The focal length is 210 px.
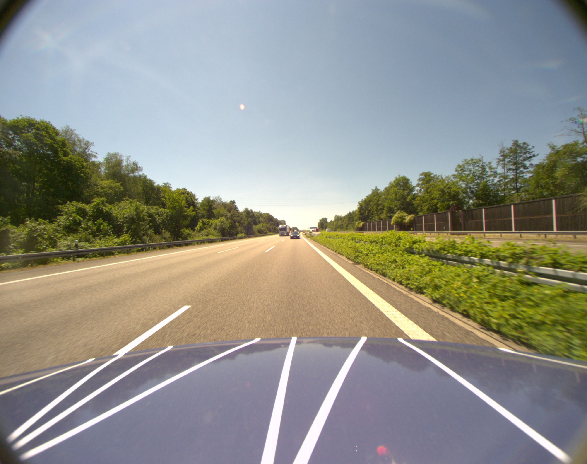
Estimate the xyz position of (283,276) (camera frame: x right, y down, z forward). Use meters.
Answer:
(-0.42, 1.55, 7.59)

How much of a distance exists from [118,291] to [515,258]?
33.0 ft

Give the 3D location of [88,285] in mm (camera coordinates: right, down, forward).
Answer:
(-7033, 1739, 7036)

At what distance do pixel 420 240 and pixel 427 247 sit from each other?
0.34 meters

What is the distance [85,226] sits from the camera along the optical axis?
17914 mm

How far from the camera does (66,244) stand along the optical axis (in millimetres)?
14994

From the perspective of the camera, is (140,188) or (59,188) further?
(140,188)

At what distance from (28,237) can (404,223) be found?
5232 cm

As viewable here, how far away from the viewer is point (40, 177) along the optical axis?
93.7 ft

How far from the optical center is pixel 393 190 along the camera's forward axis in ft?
165

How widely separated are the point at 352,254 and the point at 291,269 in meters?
3.60

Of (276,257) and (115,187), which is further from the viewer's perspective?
(115,187)

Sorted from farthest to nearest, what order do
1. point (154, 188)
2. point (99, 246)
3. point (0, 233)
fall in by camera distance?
point (154, 188) → point (99, 246) → point (0, 233)

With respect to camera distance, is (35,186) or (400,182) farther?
(400,182)

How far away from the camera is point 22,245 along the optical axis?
42.0 ft

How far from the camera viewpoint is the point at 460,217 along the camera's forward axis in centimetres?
3141

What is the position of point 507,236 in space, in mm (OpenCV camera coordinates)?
(24514, 247, 23711)

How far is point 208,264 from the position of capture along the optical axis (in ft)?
36.2

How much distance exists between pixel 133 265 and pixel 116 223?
559 inches

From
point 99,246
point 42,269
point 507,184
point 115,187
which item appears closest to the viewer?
point 42,269

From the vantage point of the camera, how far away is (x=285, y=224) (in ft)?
242

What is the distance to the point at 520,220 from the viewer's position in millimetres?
22280

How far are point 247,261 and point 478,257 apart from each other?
9.86m
